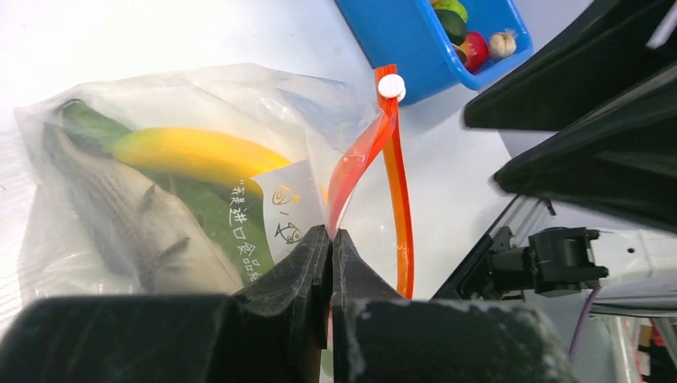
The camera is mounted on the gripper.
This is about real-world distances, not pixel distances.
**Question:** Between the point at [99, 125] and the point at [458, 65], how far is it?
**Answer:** Close to 36.7 centimetres.

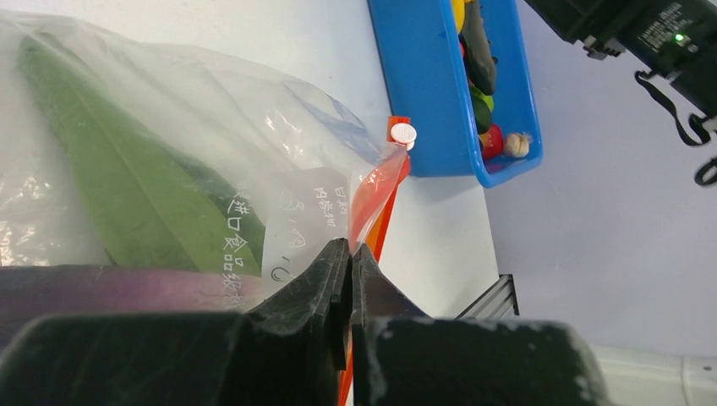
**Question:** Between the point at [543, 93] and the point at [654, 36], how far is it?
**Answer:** Close to 43.4 centimetres.

